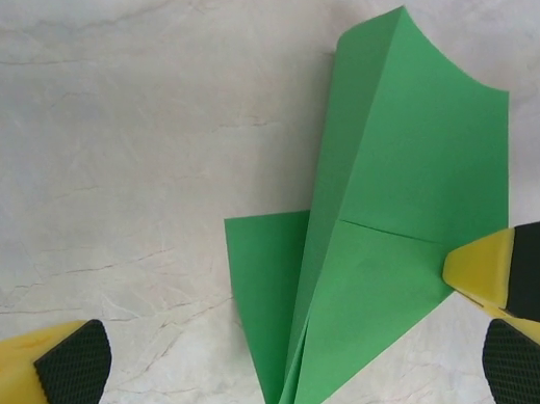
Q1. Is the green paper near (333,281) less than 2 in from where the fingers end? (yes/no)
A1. No.

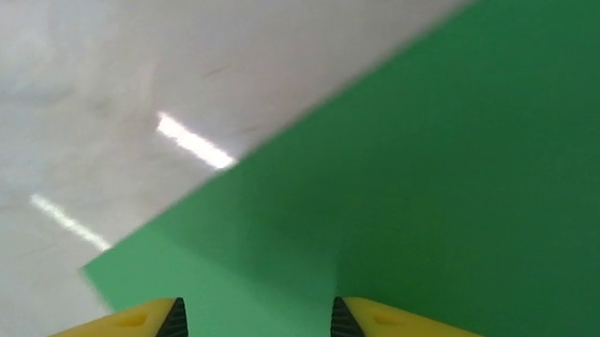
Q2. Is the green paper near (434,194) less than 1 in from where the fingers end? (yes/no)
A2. No.

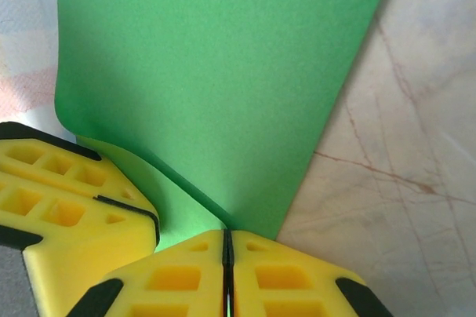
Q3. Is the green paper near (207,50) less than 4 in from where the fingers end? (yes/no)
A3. Yes.

